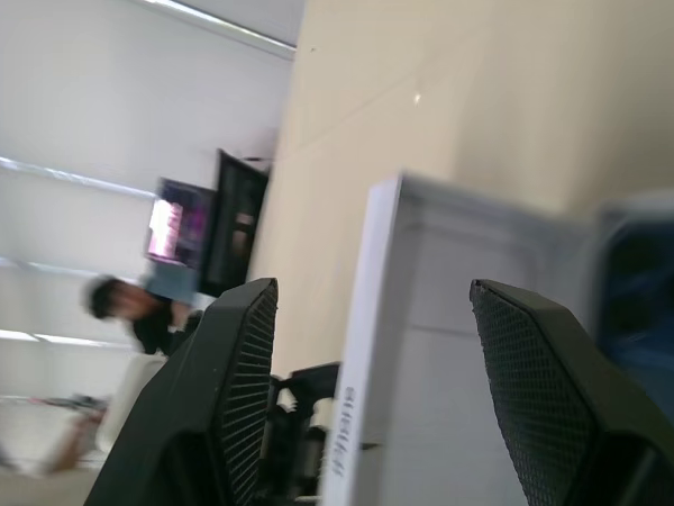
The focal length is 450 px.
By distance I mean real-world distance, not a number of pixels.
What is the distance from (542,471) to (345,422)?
2.96 inches

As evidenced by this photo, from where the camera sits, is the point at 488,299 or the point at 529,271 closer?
the point at 488,299

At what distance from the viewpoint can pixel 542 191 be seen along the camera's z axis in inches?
7.00

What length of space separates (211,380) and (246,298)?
2.1 cm

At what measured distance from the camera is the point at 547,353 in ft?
0.226

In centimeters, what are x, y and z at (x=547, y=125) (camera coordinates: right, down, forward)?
(8.8, -5.3, 18.4)

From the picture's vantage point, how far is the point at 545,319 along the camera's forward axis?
73 millimetres

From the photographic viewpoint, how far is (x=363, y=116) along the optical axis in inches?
15.29

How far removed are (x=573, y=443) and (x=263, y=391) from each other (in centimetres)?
5.0

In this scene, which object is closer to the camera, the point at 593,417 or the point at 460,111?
the point at 593,417

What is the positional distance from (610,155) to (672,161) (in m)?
0.023

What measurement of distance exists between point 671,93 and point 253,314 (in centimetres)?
14.8

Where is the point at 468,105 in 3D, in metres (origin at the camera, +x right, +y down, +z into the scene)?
(0.071, -0.080, 0.239)

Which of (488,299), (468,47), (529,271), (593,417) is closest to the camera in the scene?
(593,417)

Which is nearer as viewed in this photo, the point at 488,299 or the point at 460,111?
the point at 488,299

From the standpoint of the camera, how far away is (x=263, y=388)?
81mm

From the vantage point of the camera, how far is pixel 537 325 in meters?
0.072

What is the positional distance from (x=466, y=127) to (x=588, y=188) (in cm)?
9.4

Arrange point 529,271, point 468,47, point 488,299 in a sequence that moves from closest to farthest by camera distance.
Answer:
point 488,299, point 529,271, point 468,47

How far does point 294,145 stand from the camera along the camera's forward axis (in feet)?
2.095

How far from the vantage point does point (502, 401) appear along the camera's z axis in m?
0.084

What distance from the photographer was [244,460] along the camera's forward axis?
0.223ft

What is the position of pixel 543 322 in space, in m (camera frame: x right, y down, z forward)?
(0.034, 0.011, 0.073)
